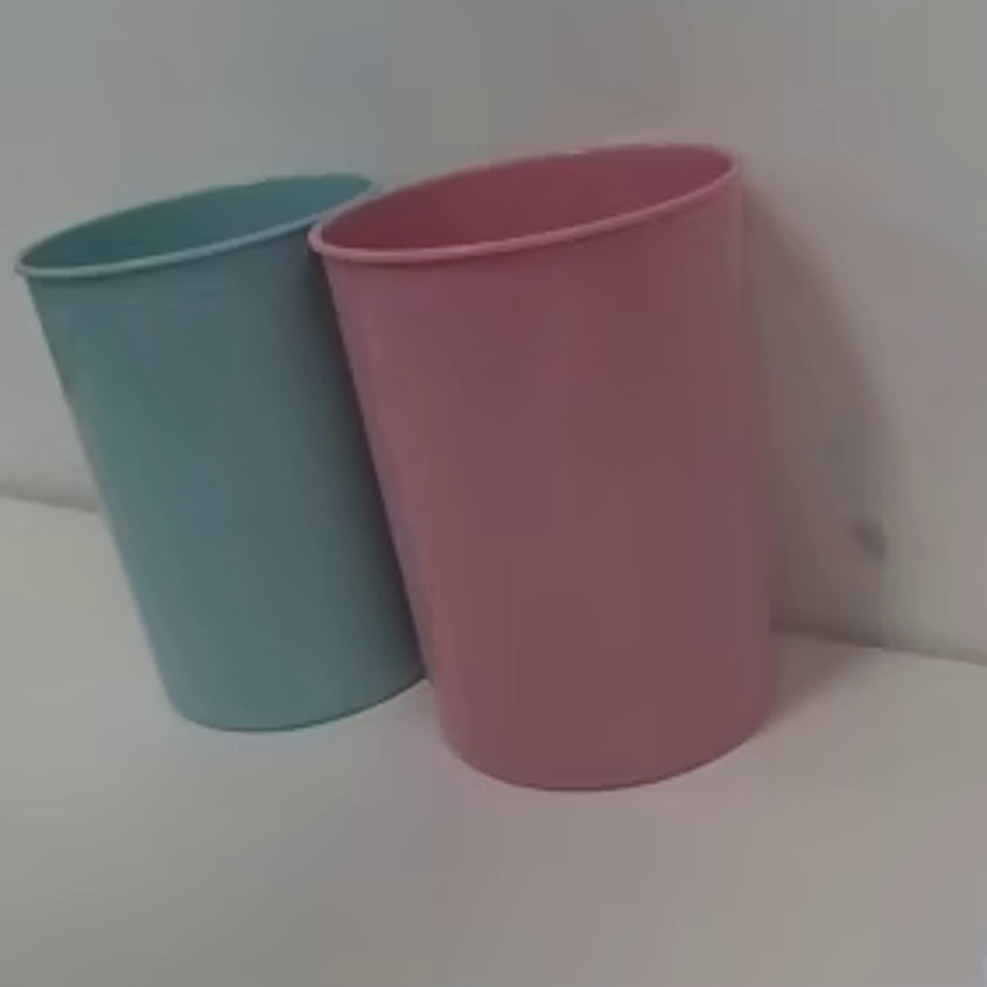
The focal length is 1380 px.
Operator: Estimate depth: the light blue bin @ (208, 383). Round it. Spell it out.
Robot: fifty-six centimetres
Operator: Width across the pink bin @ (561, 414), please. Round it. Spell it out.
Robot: fifteen centimetres
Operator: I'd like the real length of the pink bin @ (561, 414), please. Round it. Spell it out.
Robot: twenty-seven centimetres
